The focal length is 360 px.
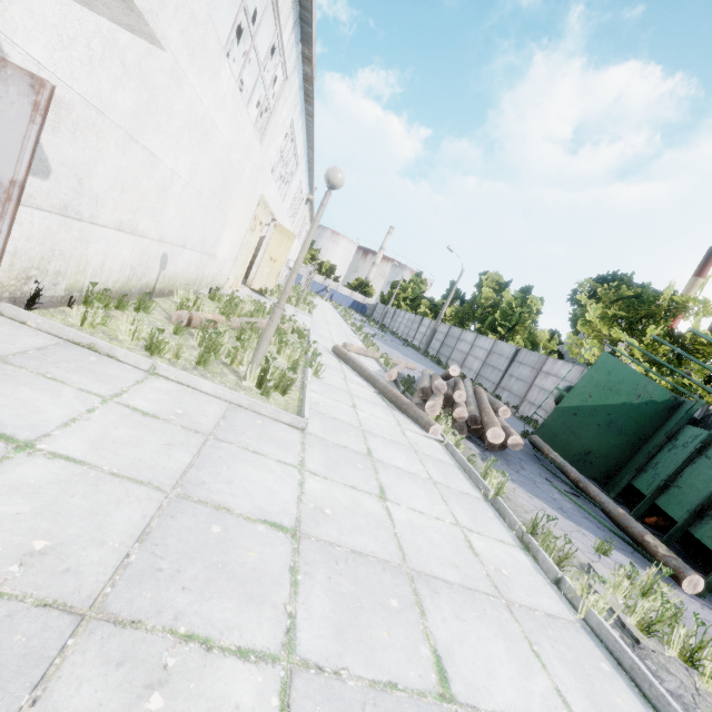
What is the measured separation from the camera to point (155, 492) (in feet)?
8.48

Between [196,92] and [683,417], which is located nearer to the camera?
[196,92]

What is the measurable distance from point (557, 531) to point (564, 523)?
2.10 feet

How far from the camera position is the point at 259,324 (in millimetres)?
9539

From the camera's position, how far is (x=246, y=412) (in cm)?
455

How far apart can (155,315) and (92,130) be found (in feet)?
10.7

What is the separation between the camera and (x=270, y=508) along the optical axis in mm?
2979

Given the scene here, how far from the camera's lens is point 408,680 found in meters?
2.08

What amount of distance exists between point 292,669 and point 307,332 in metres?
12.6

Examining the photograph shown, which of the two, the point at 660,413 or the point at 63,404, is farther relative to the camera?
the point at 660,413

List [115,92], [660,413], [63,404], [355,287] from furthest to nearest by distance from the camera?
[355,287] → [660,413] → [115,92] → [63,404]

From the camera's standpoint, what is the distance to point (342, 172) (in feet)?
16.5

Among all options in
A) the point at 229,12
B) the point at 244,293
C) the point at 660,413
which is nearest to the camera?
the point at 660,413

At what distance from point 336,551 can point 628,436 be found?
1087 centimetres

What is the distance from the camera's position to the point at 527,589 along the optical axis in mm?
3572

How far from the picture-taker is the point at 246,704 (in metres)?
1.62

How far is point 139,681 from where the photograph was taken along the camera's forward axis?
1.53 metres

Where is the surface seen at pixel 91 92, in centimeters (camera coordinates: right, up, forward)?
(-301, 300, 405)

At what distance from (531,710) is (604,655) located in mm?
1410

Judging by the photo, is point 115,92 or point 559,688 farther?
point 115,92

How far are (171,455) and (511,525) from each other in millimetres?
4311

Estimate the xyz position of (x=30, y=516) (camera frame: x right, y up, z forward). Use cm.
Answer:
(-183, -90, 200)

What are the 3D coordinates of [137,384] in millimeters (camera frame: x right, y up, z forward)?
(-2442, -317, 3977)
